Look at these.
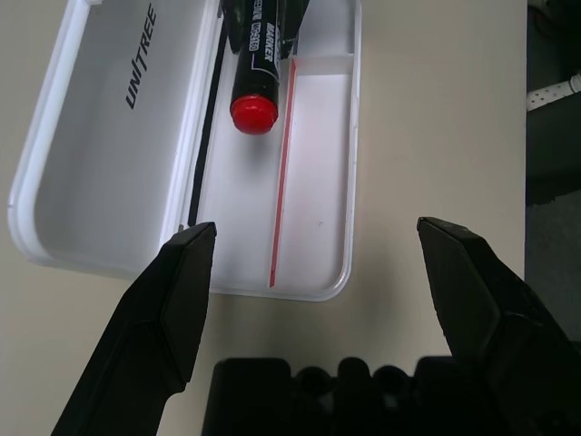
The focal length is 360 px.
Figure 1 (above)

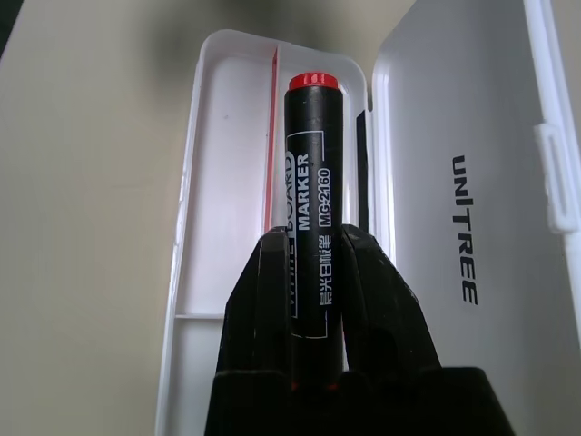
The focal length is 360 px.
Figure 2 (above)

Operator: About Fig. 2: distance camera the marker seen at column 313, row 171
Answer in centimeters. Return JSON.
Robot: {"answer_cm": 10.6}
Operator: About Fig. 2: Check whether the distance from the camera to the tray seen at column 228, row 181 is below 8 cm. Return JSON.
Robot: {"answer": false}
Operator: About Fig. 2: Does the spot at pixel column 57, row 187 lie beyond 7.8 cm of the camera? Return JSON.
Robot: {"answer": true}
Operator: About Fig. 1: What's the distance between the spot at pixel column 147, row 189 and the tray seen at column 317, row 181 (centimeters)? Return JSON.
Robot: {"answer_cm": 8.8}
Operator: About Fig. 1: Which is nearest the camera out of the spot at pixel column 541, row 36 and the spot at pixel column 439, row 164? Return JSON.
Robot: {"answer": "spot at pixel column 439, row 164"}
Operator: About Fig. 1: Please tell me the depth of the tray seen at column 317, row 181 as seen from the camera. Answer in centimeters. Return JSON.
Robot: {"answer_cm": 19.9}
